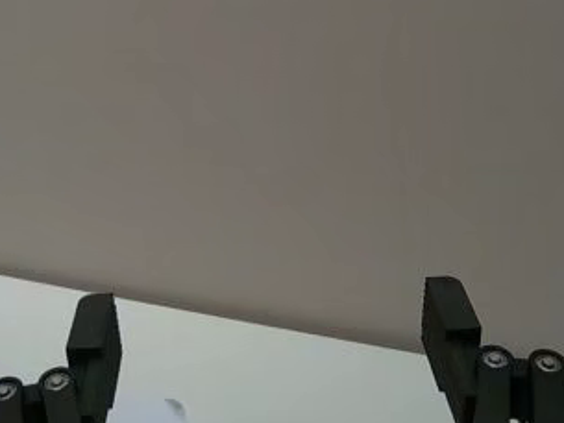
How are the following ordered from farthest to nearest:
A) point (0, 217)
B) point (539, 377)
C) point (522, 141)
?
point (0, 217)
point (522, 141)
point (539, 377)

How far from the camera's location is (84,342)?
151 mm

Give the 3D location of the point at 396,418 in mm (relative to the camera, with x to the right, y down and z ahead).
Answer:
(59, 105, 391)

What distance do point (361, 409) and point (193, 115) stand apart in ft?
0.59

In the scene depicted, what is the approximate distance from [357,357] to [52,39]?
246 mm

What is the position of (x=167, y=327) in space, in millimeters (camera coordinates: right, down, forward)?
(-67, 66, 430)

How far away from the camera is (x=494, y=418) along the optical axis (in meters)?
0.14

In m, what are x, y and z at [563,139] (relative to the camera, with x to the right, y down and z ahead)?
(0.141, -0.037, 0.367)

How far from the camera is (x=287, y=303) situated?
1.467ft

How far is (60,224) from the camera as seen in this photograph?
1.479ft

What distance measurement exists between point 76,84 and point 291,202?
0.453 ft

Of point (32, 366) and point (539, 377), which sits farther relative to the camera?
point (32, 366)

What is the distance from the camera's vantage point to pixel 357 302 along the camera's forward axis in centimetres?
43.8

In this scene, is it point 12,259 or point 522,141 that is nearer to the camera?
point 522,141

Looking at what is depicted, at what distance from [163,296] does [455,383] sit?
32.9cm

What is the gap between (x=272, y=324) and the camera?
456 millimetres

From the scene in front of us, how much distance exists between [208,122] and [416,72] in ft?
0.38

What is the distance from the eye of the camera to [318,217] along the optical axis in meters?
0.41

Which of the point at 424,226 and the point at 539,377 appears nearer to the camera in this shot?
the point at 539,377

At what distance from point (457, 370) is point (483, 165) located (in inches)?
9.74

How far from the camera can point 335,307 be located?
0.44m

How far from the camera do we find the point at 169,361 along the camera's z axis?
0.41 metres

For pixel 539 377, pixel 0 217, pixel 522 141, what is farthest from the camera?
pixel 0 217
